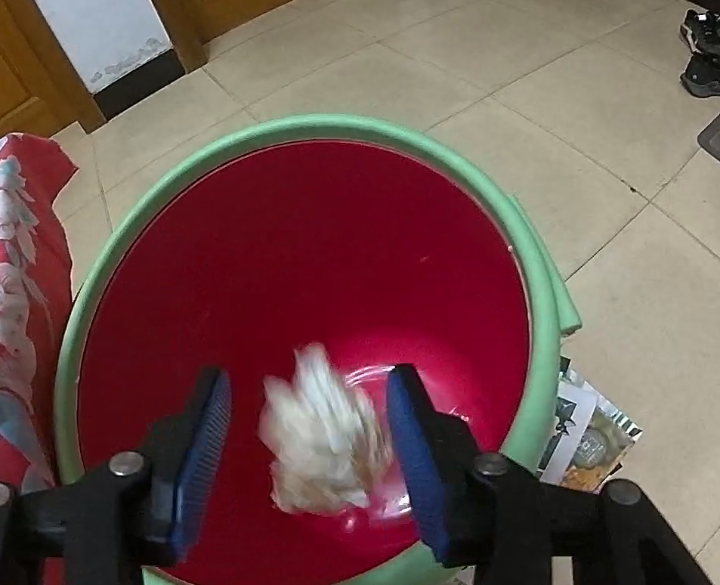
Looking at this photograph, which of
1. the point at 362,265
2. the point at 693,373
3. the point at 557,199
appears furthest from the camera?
the point at 557,199

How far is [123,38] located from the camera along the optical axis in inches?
51.28

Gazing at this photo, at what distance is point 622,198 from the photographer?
0.821m

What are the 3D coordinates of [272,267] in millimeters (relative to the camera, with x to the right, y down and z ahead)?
(-60, -17, 315)

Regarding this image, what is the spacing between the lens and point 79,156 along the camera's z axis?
4.500 feet

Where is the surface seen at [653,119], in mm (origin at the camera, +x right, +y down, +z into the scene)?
(746, -408, 932)

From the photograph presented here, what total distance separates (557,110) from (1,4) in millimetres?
1853

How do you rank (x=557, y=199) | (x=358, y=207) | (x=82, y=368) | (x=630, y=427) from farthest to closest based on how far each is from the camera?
(x=557, y=199)
(x=630, y=427)
(x=358, y=207)
(x=82, y=368)

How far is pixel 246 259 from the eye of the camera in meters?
0.302

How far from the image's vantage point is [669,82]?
39.34 inches

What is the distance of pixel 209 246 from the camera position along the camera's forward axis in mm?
282

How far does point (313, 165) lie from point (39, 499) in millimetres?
223

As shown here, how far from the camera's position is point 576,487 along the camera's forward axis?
33.3 centimetres

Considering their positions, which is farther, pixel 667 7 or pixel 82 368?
pixel 667 7

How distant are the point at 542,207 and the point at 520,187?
69 millimetres

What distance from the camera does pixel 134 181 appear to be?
119.8 cm

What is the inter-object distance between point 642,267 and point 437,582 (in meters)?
0.788

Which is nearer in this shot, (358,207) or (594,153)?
(358,207)

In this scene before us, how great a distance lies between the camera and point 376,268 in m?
0.318

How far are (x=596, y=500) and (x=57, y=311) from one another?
0.301 m

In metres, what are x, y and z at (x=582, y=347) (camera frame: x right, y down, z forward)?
(0.356, 0.091, 0.679)

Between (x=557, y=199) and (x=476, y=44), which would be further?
(x=476, y=44)

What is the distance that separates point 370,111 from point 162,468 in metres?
1.183
